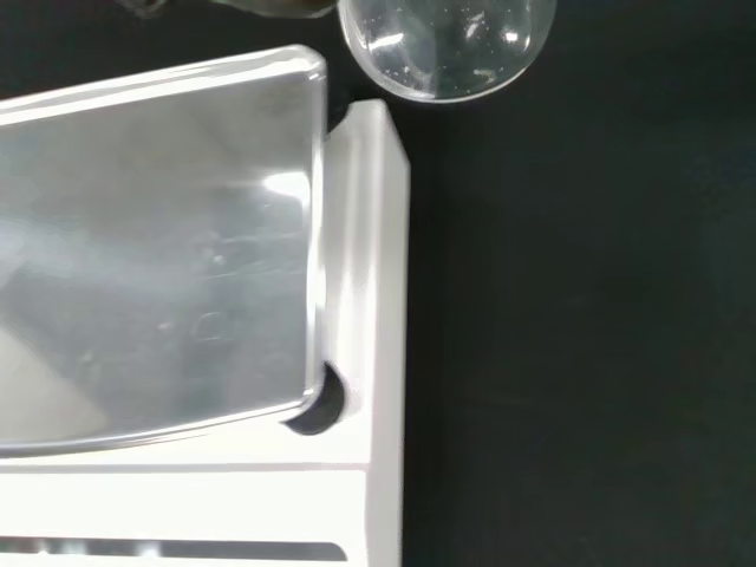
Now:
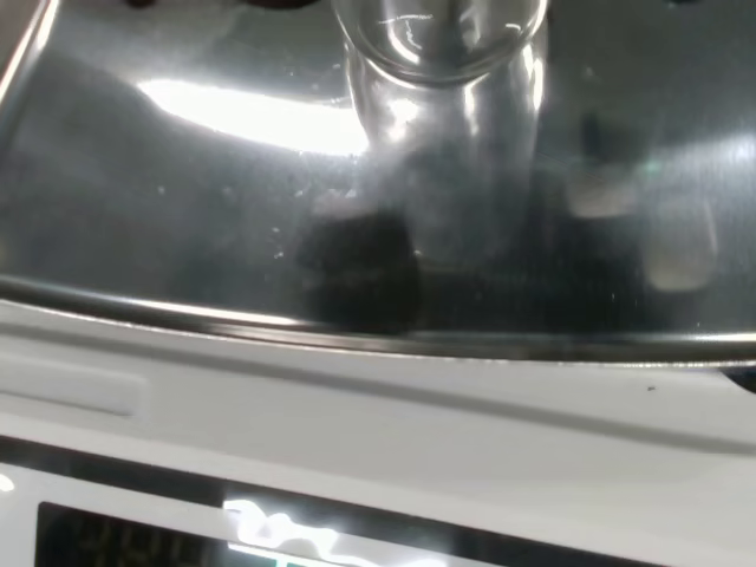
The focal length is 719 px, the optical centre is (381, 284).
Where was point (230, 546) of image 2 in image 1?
out of view
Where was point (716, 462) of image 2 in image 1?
[293, 476]
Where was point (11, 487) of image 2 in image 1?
out of view
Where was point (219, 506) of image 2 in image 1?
[35, 553]
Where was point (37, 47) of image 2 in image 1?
out of view
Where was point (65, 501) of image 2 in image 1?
out of view
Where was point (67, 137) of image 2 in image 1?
out of view
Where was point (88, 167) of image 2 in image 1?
out of view
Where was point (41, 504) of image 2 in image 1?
out of view
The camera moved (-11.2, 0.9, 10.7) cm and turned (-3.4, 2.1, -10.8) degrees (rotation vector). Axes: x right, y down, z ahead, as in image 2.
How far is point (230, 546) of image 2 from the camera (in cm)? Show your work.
Match in image 1: out of view, so can't triangulate
Depth by eye: about 14.9 cm
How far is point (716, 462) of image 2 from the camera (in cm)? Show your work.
Match in image 1: (293, 476)
Lens distortion: small
With the camera's turn undone = (293, 476) rotated by (3.4, -2.1, 10.8) degrees = (237, 410)
Shift in x = 237 - 716 = -479 px
Pixels from centre = 237 - 381 = -144 px
Depth = (focal length * move right - pixels from centre * move ahead) / shift = (719 * (-11.2) - (-144) * 10.7) / (-479) = (-8052.8 - (-1540.8)) / (-479) = -6512 / (-479) = 13.6 cm
